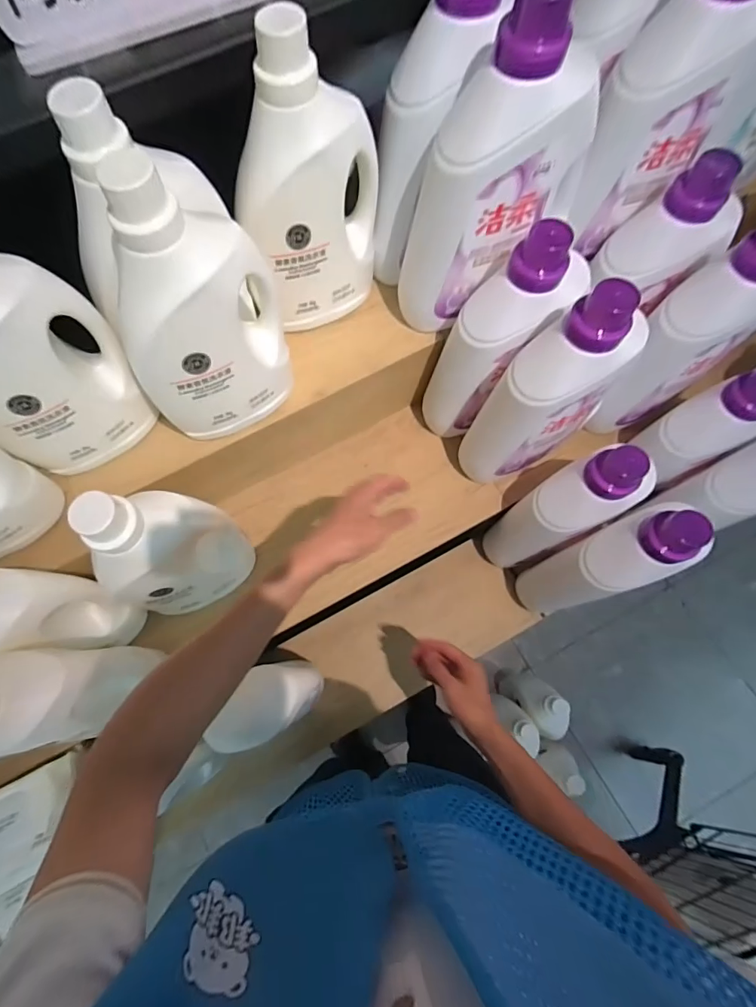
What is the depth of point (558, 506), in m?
0.631
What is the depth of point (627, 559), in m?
0.627
